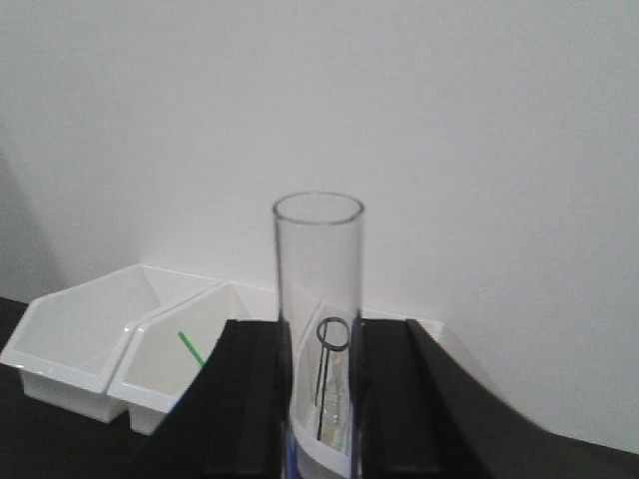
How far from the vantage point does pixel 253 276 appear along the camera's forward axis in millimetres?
706

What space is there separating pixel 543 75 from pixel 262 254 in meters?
0.413

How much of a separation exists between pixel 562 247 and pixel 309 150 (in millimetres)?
323

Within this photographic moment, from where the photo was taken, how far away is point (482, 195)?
0.574 metres

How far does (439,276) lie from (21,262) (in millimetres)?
719

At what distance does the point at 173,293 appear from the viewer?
0.750m

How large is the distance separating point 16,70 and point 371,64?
60.2 cm

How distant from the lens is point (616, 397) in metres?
0.553

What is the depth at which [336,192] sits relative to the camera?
639 mm

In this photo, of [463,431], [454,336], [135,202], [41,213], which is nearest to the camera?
[463,431]

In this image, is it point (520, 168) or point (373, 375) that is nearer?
point (373, 375)

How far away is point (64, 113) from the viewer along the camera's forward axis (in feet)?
2.591

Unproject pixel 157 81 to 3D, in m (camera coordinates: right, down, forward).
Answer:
(-0.230, -0.207, 0.717)

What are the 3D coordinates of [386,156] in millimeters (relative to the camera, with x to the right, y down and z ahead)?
(87, -84, 608)

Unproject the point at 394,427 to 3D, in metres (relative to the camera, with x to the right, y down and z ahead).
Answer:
(0.012, 0.032, 0.077)

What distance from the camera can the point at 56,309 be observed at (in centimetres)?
61.6

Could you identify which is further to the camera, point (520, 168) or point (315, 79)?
point (315, 79)

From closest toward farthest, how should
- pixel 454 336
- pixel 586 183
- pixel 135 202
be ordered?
pixel 586 183
pixel 454 336
pixel 135 202

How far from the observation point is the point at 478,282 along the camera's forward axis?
1.934 feet

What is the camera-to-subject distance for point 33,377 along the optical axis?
0.574 m

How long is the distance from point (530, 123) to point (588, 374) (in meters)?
0.291

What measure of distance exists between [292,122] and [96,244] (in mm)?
397
